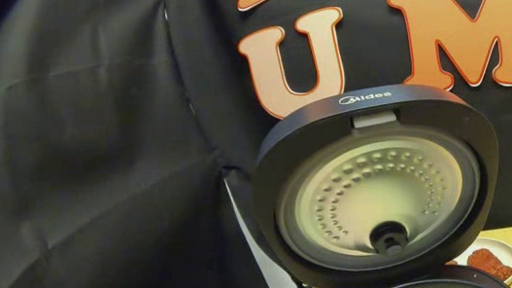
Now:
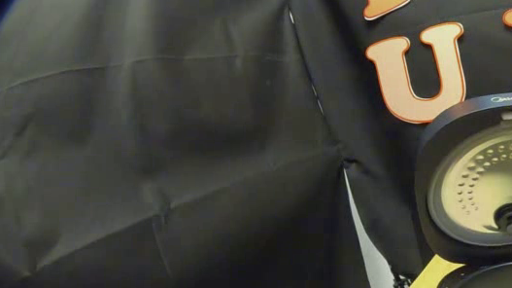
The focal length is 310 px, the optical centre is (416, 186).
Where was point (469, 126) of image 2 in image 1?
[315, 139]
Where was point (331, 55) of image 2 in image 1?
[205, 54]
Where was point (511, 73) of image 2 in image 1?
[395, 59]
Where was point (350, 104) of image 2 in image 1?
[223, 105]
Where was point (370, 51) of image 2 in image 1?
[243, 44]
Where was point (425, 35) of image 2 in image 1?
[300, 23]
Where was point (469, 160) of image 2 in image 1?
[325, 177]
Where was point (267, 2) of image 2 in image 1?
[142, 1]
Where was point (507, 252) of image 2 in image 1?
[394, 274]
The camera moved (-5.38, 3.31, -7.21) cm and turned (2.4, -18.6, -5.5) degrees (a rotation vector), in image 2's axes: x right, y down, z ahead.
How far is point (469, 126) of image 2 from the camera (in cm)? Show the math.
Same point in image 1: (315, 139)
Lens distortion: too large to triangulate
Depth by eye ≈ 30.3 cm
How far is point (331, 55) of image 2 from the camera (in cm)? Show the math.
Same point in image 1: (205, 54)
Lens distortion: too large to triangulate
Depth by eye ≈ 98.4 cm
